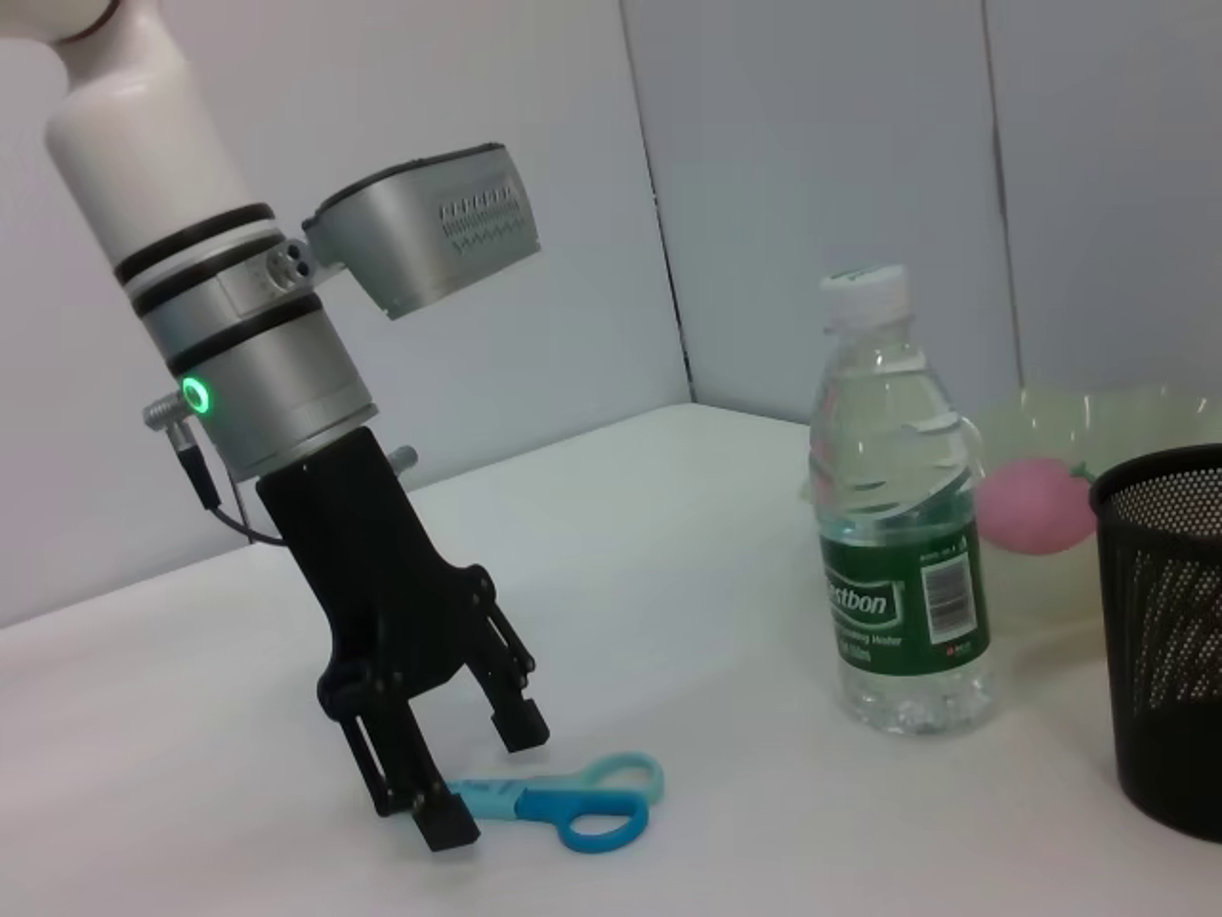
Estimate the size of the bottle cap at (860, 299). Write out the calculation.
Actual span ≈ 2.8 cm
Edges: (828, 305), (907, 292)
Apparent span = √((907 − 828)² + (305 − 292)²) = 80 px
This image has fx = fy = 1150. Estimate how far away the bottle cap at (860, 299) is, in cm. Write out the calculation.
Distance from the camera = focal length × actual span / apparent span = 1150 × 2.8 / 80 = 40.2 cm
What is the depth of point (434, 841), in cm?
42.0
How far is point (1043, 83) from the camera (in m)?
0.62
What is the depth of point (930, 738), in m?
0.45
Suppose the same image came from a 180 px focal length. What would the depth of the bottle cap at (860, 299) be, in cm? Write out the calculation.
Distance from the camera = focal length × actual span / apparent span = 180 × 2.8 / 80 = 6.3 cm
